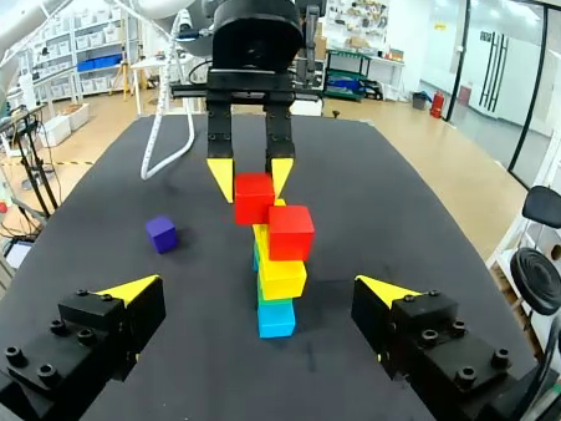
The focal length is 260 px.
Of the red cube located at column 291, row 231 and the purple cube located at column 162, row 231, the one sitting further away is the purple cube.
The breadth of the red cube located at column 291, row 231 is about 3.1 cm.
